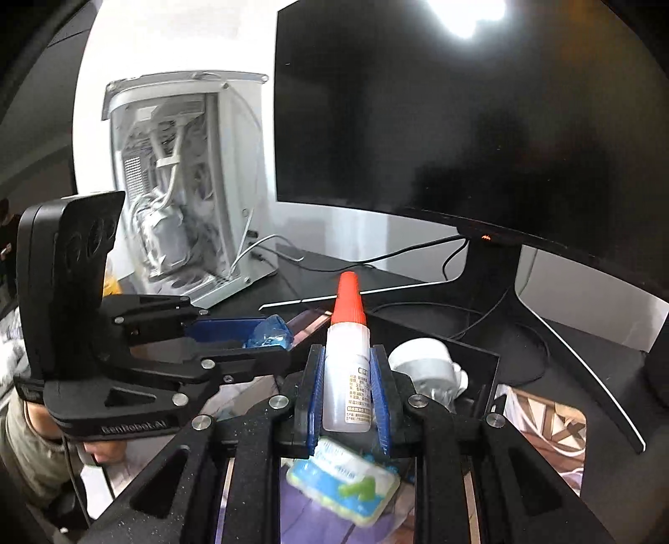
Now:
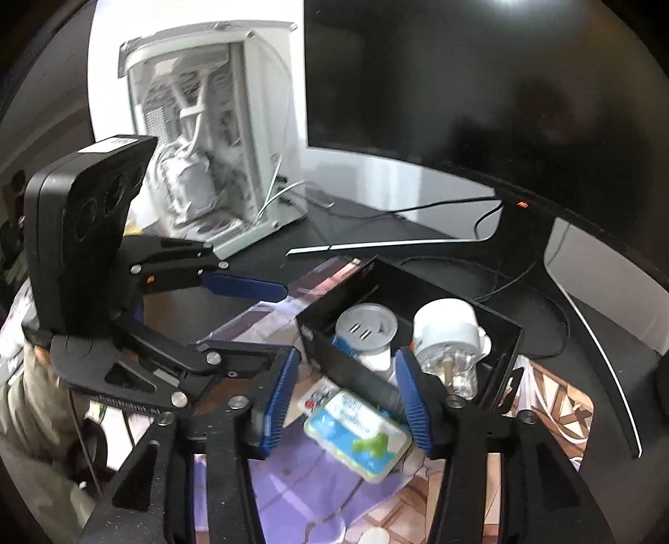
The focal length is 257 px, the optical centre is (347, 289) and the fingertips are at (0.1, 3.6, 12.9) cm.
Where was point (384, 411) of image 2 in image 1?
[367, 455]
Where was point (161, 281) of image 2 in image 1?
[144, 332]
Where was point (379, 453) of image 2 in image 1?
[368, 496]
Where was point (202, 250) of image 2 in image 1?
[180, 303]
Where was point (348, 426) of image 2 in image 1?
[332, 472]
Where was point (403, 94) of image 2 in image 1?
[367, 144]
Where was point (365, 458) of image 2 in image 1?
[353, 503]
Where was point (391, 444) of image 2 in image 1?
[378, 486]
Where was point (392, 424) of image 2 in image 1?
[377, 467]
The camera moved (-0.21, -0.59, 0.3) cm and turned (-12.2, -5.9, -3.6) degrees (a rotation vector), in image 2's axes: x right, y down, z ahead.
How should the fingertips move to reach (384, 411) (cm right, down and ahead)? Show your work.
Same point in image 1: (367, 455)
Lens distortion: too large to triangulate
Depth ≈ 19.2 cm
Right of the camera ≈ 3.0 cm
Down from the camera ≈ 9.9 cm
From the fingertips = (right, down, depth) - fingertips = (3.0, 9.9, 19.2) - (0.1, 3.6, 12.9) = (2.9, 6.3, 6.3) cm
Between the fingers? no
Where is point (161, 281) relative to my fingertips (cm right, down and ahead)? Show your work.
Same point in image 1: (144, 332)
Lens distortion: too large to triangulate
Depth ≈ 13.5 cm
Right of the camera ≈ -12.1 cm
Down from the camera ≈ -0.6 cm
From the fingertips = (right, down, depth) - fingertips = (-12.1, -0.6, 13.5) - (0.1, 3.6, 12.9) = (-12.2, -4.2, 0.6) cm
Between the fingers? no
